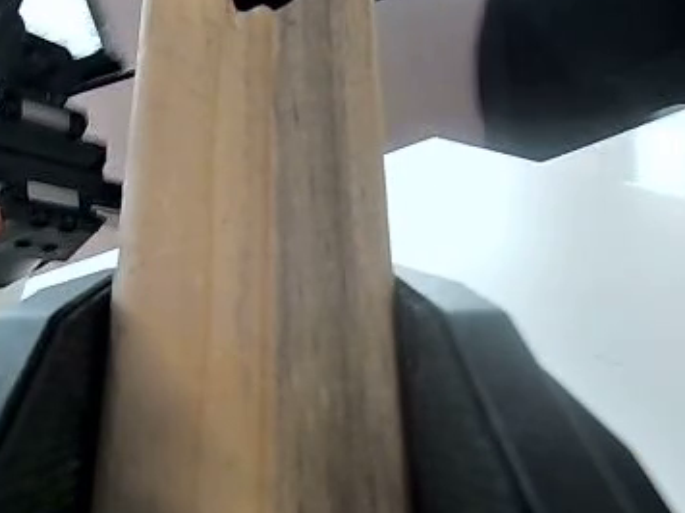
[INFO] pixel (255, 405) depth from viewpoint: 7.7 cm.
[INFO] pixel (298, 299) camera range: 8.4 cm.
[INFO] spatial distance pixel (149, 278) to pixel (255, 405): 2.4 cm.
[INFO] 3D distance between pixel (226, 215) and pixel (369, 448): 3.9 cm.
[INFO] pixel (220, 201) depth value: 8.7 cm.
